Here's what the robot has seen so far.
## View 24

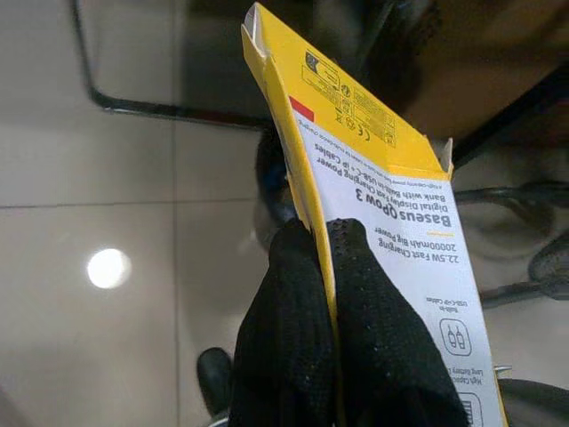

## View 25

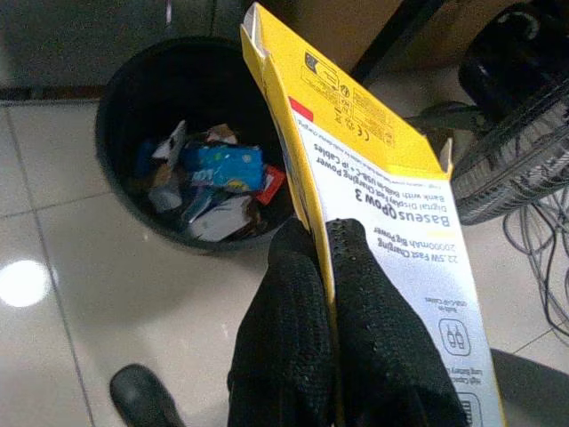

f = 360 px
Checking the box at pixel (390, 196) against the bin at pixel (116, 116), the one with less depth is the box.
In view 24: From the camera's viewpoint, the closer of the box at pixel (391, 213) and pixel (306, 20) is the box at pixel (391, 213).
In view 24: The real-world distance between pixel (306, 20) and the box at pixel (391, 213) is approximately 34.7 inches.
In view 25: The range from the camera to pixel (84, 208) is 23.4 inches.
